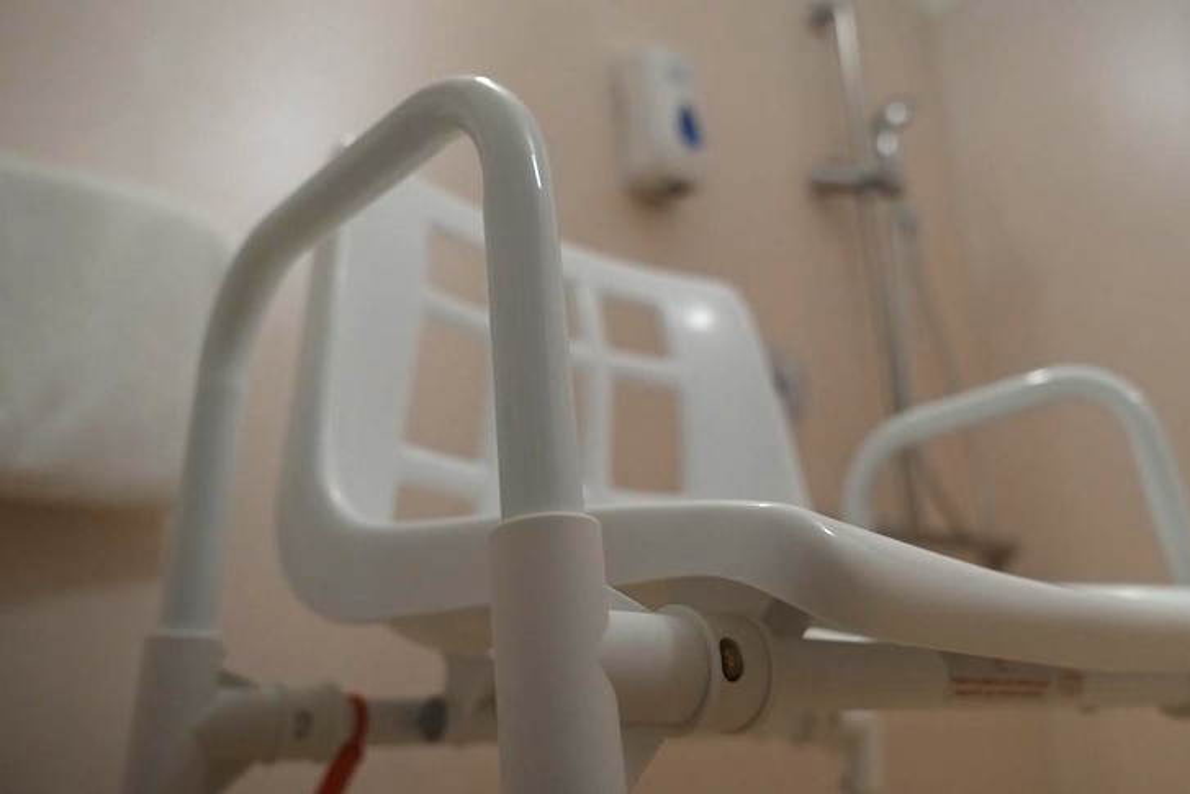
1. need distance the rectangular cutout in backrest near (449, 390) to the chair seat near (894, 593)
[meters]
0.78
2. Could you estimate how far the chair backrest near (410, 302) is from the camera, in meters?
1.19
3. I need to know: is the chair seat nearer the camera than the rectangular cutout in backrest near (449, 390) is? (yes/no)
Yes
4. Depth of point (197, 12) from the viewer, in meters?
1.43
